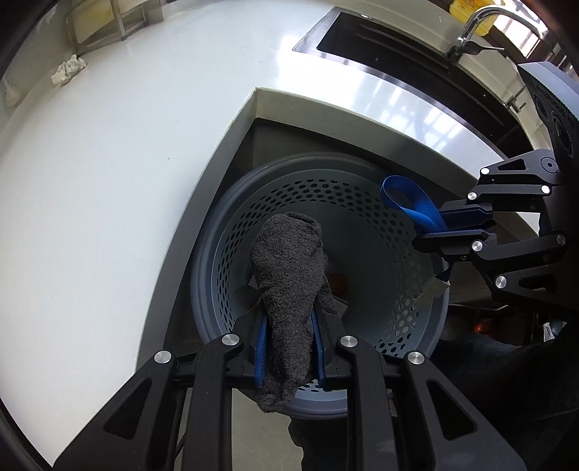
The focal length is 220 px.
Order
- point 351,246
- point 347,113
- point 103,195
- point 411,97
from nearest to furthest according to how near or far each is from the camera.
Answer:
1. point 103,195
2. point 347,113
3. point 411,97
4. point 351,246

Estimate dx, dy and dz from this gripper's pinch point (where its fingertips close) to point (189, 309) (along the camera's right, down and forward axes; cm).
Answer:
(-8.5, 2.3, 4.0)

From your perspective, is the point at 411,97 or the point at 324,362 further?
the point at 411,97

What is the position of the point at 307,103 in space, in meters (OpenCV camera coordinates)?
(0.014, -0.116, 0.159)

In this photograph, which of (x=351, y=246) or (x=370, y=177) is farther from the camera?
(x=351, y=246)

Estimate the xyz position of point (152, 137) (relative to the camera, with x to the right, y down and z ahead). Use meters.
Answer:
(-0.100, -0.077, 0.127)

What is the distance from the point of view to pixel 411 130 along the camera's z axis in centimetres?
16.1

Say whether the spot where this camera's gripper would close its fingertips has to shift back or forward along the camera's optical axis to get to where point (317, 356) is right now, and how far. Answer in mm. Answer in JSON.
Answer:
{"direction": "back", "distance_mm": 55}

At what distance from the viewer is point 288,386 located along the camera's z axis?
0.069 m

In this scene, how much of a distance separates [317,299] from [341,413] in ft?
0.444

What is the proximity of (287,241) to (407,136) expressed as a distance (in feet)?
0.477

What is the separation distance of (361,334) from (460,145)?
0.958ft

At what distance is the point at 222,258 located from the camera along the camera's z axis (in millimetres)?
215

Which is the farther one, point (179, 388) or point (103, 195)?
point (103, 195)

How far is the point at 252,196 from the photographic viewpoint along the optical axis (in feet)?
0.695

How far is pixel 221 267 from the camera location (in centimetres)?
21.8

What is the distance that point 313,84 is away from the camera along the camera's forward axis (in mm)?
162

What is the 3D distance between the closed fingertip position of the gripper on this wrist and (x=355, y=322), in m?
0.265

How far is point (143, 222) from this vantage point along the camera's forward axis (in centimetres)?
11.0

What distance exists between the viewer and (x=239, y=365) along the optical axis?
0.229 feet

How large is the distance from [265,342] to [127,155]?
0.154 metres

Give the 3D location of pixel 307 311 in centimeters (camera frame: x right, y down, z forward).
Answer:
(0.8, 2.9, 9.2)

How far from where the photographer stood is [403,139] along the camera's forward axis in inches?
6.36

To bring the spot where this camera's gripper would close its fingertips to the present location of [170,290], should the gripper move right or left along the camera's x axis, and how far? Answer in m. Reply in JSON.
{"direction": "left", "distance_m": 0.075}

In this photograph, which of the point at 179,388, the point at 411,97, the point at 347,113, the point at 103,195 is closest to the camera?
the point at 179,388

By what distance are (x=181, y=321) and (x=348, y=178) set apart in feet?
0.744

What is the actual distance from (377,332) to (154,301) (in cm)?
28.2
